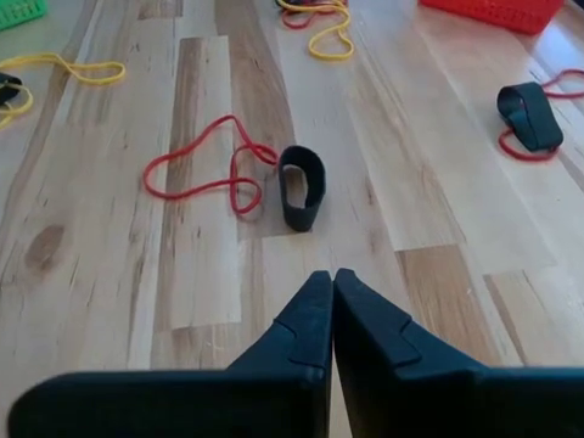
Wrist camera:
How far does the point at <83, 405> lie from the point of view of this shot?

3.4 cm

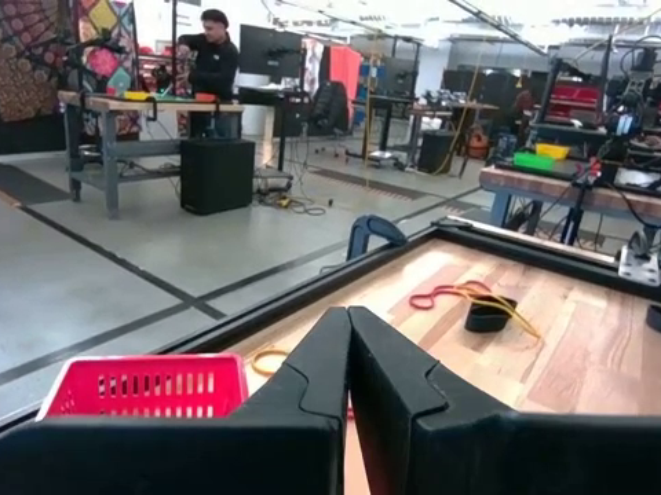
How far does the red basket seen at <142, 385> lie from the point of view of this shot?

28.3 cm

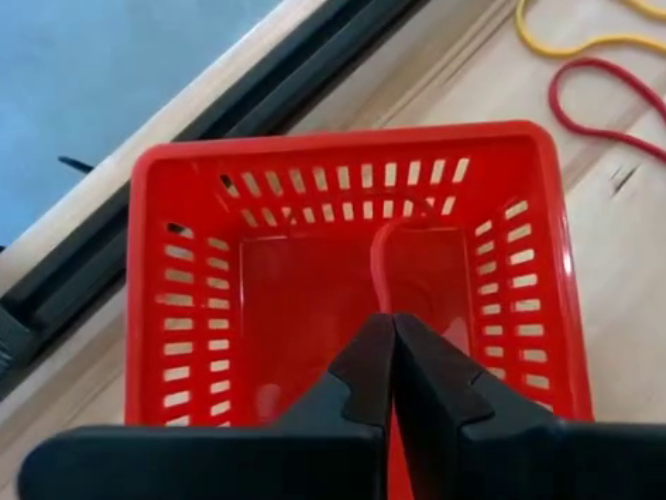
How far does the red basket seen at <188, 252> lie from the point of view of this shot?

14.4 cm

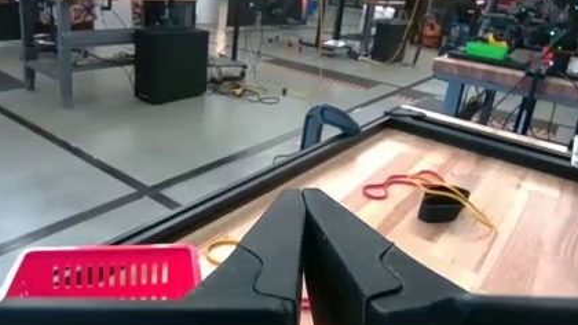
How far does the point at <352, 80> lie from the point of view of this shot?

498.2 cm

